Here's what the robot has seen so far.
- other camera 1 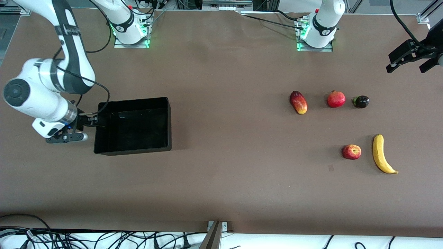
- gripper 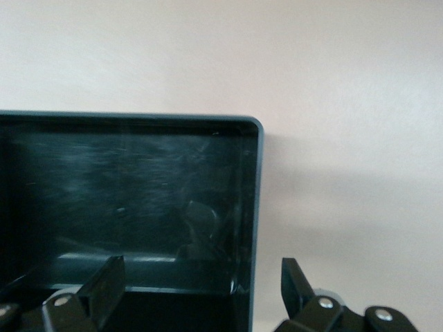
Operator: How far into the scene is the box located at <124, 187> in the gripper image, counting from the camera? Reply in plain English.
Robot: It's 32.1 cm away.
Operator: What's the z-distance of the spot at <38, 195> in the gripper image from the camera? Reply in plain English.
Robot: I'd say 32.3 cm.
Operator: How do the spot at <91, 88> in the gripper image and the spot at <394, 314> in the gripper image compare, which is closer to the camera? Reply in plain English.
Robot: The spot at <394, 314> in the gripper image sits closer.
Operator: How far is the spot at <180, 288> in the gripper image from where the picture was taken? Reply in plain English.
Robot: 33.6 cm, roughly.
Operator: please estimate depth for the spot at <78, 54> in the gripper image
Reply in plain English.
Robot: Maybe 30.7 cm.
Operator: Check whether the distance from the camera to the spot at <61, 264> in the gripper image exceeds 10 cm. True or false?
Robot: True.
